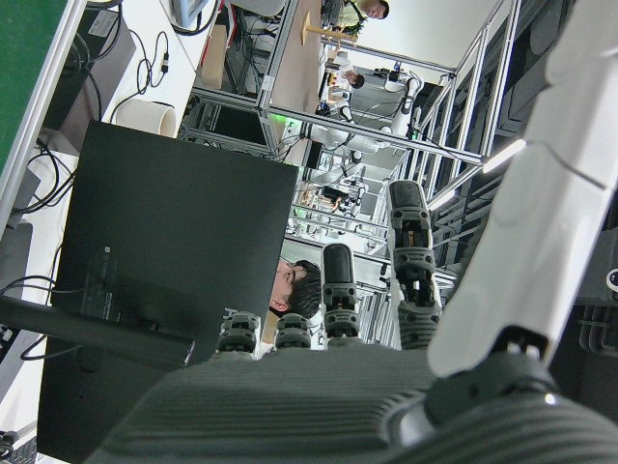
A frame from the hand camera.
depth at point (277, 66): 231.3 centimetres.
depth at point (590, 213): 7.0 centimetres.
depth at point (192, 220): 63.0 centimetres.
